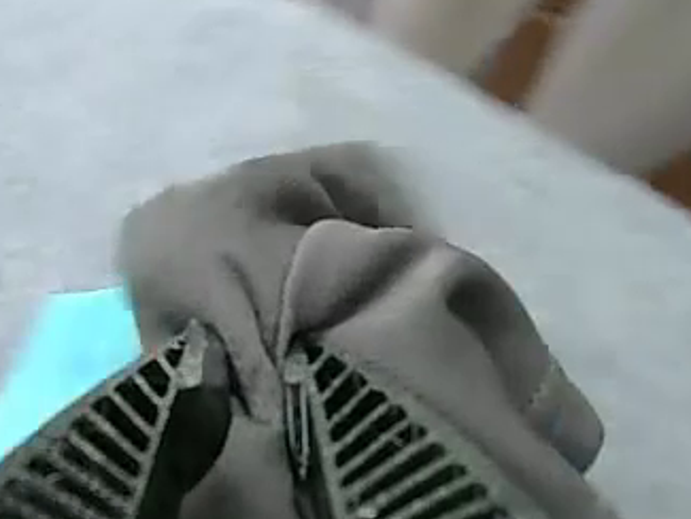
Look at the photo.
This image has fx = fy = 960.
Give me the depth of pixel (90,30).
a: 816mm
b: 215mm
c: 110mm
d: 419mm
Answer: d: 419mm
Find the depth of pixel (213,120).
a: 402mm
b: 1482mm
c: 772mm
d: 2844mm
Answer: a: 402mm
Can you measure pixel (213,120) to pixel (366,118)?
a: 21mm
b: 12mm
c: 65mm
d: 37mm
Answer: c: 65mm
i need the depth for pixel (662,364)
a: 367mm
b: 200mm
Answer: a: 367mm
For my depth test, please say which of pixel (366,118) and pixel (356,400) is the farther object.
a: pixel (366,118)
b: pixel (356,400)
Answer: a: pixel (366,118)
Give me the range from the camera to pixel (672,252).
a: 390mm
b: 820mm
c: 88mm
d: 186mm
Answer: a: 390mm
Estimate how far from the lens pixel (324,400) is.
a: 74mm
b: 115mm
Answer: b: 115mm
